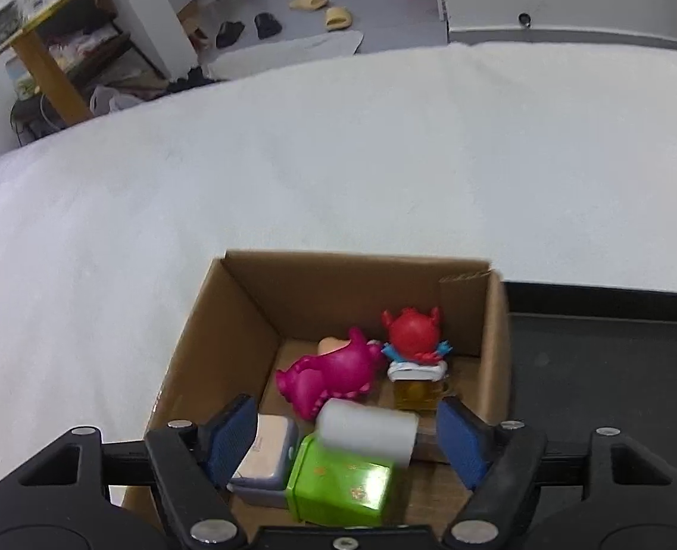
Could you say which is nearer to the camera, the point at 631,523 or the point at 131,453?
the point at 631,523

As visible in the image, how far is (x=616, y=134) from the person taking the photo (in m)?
0.348

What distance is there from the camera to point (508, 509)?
0.059 metres

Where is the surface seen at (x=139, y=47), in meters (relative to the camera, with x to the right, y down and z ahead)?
(-0.794, -0.917, 1.476)

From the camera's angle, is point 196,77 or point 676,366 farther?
point 196,77

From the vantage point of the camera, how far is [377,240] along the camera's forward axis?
0.361 meters

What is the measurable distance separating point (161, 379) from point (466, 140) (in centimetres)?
34.6

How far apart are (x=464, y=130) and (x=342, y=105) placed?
0.500ft

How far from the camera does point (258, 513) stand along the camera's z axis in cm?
23.4

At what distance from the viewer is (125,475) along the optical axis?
80 millimetres

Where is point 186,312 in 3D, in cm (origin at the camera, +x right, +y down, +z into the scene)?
(-13.1, 3.1, 36.6)

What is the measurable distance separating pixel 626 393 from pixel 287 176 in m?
0.356

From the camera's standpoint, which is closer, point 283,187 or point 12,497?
point 12,497

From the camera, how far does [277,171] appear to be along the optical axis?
1.467 feet

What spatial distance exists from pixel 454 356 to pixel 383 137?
257mm

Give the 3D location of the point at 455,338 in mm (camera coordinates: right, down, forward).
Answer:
(67, 36, 246)

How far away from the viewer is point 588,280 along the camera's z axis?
0.281m

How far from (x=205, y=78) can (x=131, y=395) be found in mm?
1608

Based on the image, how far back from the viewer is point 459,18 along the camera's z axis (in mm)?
1307

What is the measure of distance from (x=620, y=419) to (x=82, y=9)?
70.97 inches

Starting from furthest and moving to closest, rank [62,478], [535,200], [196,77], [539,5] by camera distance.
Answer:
[196,77] > [539,5] > [535,200] > [62,478]

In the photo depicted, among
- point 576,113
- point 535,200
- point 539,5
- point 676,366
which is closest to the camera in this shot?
point 676,366

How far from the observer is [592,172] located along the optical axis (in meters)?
0.332
